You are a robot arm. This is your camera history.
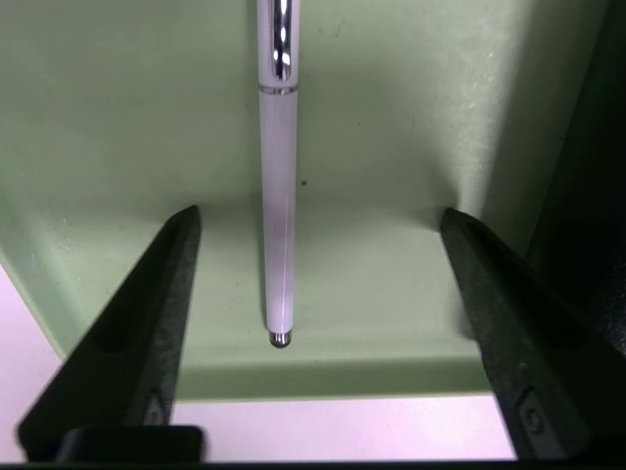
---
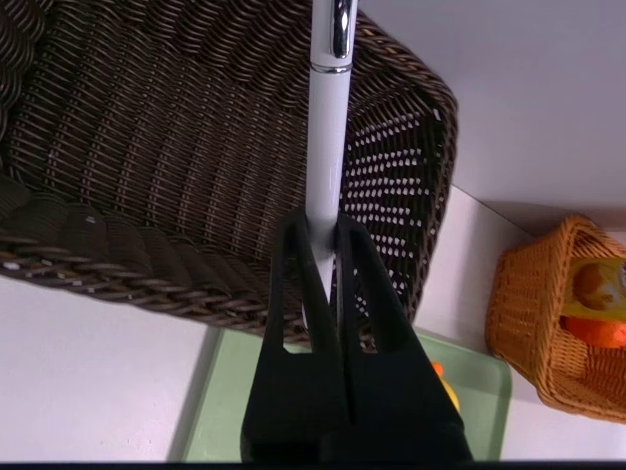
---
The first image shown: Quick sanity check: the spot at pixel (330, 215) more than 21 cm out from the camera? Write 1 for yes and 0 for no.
0
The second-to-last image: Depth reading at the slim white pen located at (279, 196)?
Around 11 cm
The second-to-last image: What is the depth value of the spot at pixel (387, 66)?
Around 10 cm
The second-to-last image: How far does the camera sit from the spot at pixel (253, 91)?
Around 10 cm
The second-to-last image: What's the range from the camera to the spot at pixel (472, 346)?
Around 16 cm
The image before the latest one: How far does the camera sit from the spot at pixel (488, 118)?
Around 11 cm
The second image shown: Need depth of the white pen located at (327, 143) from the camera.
Around 10 cm
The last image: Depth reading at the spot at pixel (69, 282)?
Around 17 cm
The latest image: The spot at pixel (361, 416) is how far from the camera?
Around 7 cm
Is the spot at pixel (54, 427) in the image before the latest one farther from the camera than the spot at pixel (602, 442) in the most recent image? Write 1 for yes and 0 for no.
0
